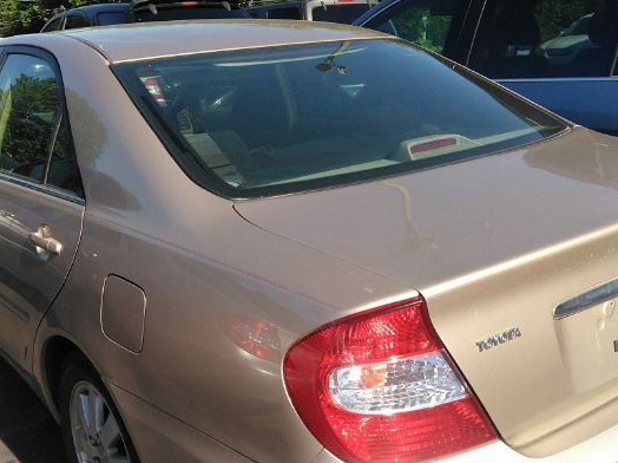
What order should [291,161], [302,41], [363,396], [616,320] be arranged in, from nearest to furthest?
[363,396] → [616,320] → [291,161] → [302,41]

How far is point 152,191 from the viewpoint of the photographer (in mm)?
2149

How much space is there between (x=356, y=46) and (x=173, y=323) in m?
1.65

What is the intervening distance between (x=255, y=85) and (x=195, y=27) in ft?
1.90

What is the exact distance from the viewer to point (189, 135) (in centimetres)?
234

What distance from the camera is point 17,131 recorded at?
118 inches

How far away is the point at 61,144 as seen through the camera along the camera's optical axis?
8.60ft

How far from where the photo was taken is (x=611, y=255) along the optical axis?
189 centimetres

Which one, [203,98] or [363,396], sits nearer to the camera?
[363,396]

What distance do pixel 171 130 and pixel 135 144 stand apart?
0.12m

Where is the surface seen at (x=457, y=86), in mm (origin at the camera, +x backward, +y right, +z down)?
(-3032, 544, -533)

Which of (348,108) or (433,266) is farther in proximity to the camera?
(348,108)

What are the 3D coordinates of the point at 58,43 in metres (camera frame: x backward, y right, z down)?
(-2.89, -0.91, -0.68)

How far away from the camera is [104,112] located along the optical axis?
2.45 meters

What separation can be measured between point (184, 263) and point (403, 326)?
581 millimetres

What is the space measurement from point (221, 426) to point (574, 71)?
3.05m

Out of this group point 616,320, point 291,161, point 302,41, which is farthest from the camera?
point 302,41

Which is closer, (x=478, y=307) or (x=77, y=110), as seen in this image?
(x=478, y=307)

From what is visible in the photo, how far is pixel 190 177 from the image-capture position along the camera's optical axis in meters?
2.15

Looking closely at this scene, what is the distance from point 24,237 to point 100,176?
1.58ft

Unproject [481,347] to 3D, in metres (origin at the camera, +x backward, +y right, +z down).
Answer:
(-1.67, 0.35, 0.24)

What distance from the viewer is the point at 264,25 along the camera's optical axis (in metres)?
3.30

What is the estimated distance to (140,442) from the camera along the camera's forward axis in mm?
2090
